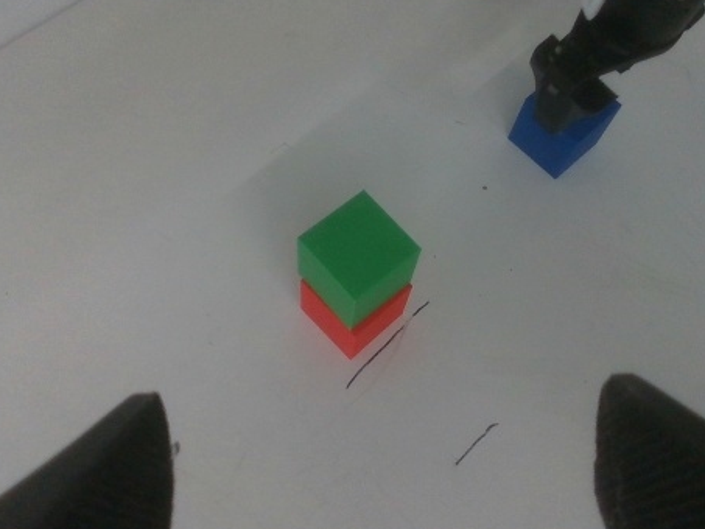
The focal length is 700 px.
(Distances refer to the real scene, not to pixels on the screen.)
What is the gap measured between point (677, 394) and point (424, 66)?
331 mm

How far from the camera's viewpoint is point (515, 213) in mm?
541

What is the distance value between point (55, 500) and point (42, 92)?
1.842ft

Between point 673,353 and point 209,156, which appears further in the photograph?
point 209,156

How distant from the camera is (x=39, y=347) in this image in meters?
0.478

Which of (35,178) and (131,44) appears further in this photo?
(131,44)

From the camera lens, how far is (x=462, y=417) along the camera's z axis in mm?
466

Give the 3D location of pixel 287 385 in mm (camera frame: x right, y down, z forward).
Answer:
(-44, 81, 473)

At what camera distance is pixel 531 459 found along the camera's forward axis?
1.493 feet

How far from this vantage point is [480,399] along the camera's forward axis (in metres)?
0.472

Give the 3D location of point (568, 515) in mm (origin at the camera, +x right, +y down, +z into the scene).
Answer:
(135, 157, 440)

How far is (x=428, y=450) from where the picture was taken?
1.494ft

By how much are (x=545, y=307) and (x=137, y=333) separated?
287 millimetres

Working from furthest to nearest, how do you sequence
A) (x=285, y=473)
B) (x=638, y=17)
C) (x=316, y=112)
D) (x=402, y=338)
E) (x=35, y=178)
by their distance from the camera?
(x=316, y=112) > (x=35, y=178) > (x=402, y=338) > (x=285, y=473) > (x=638, y=17)

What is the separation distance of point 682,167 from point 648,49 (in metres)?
0.194

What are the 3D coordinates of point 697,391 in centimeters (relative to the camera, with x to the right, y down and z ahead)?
(23.6, 8.7, 48.0)

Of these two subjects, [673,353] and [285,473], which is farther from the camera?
[673,353]

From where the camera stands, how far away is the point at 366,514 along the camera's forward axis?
436mm

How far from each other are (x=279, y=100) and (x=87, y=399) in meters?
0.277

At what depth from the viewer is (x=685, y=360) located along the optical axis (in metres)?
0.490

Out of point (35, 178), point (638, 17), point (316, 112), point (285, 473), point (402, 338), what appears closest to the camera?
point (638, 17)

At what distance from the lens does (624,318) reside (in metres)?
0.504

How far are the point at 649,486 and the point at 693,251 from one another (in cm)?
48.5
